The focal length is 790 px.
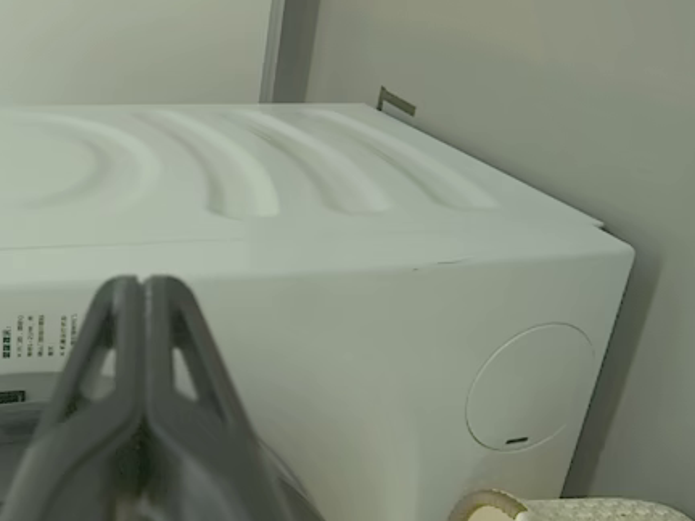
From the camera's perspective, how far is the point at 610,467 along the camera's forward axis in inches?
25.45

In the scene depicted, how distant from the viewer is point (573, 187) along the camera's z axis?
2.273ft

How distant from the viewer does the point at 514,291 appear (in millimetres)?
551

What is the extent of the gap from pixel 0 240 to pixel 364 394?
10.17 inches

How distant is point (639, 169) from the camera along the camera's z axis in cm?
63.7

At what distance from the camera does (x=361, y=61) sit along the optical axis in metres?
1.037

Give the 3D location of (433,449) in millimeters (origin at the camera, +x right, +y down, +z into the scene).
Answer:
(57, 131, 579)

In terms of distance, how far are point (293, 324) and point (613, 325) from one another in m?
0.226

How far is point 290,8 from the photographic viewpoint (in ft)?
3.433

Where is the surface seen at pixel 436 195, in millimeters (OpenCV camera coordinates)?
(63, -49, 639)

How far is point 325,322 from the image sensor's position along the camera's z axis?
19.90 inches

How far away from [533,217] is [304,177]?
0.165m

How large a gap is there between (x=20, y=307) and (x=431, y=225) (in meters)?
0.289

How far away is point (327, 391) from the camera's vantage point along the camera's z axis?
52.6 centimetres

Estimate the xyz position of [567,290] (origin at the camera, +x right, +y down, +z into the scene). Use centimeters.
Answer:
(13.6, 2.0, 56.8)

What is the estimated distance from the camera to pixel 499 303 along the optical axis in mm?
549
